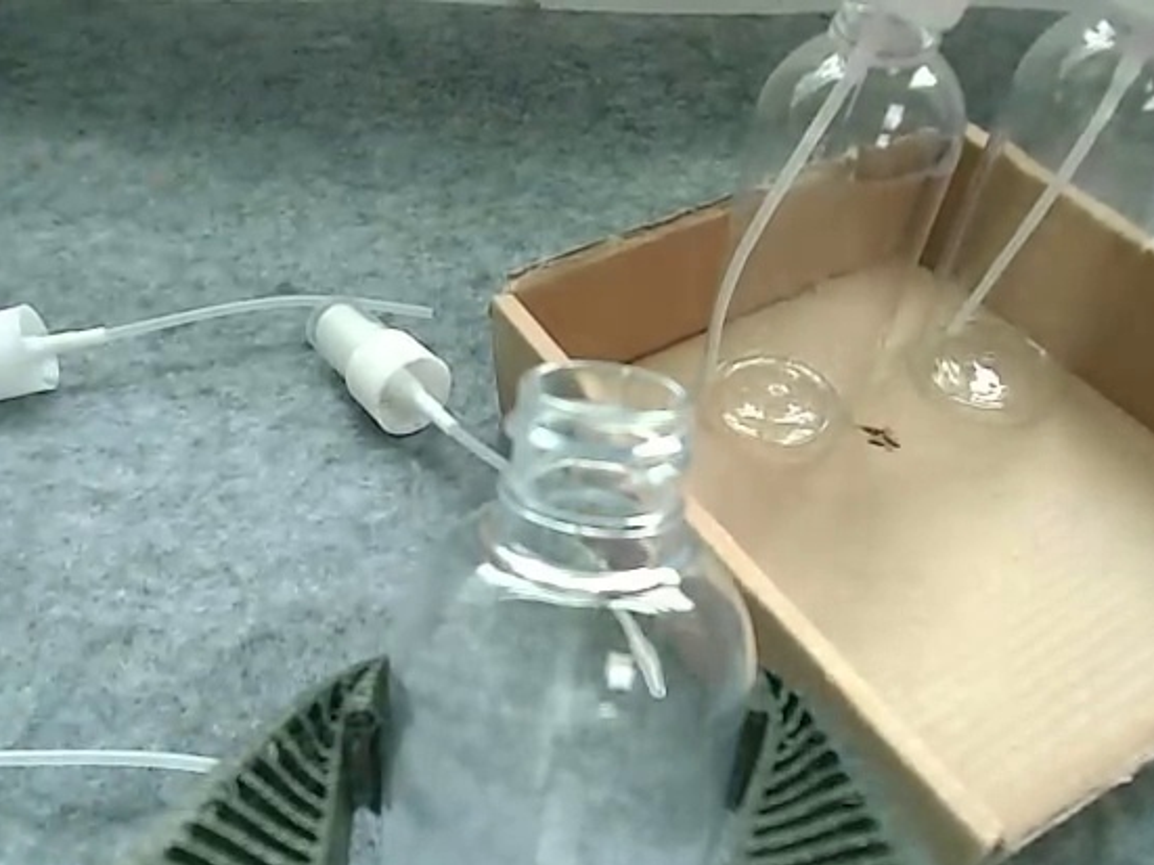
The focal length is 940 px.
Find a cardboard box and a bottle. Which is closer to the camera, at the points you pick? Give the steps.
Cardboard box: pixel (962, 587), depth ~ 22.0 cm
Bottle: pixel (574, 648), depth ~ 10.4 cm
Depths: 10.4 < 22.0
Closer: bottle
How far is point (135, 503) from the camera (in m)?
0.235
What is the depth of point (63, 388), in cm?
26.1
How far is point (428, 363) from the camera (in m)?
0.241
